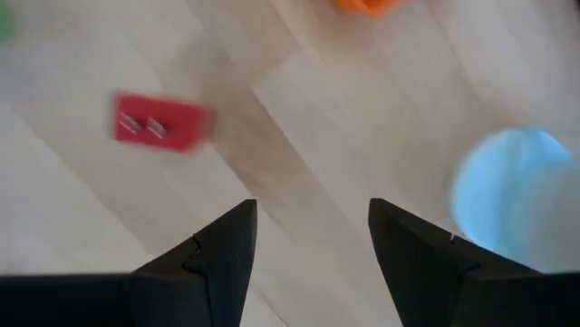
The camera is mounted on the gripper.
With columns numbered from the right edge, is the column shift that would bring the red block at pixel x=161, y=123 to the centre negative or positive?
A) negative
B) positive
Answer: A) negative
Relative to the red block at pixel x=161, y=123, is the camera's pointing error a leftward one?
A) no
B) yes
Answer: A) no
